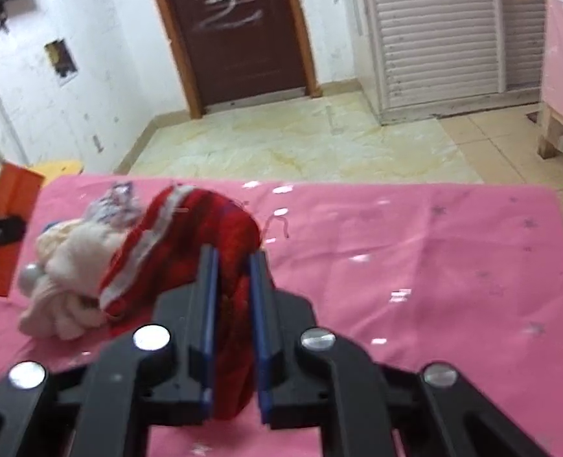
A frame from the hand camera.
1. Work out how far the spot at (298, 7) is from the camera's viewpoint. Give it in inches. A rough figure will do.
85in
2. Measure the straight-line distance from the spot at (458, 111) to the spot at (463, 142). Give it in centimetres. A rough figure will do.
31cm
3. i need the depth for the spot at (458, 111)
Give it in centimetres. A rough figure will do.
195cm
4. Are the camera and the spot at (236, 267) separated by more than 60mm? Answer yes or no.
yes
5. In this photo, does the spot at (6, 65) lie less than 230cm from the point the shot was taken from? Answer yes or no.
yes
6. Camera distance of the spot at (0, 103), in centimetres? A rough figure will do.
116cm
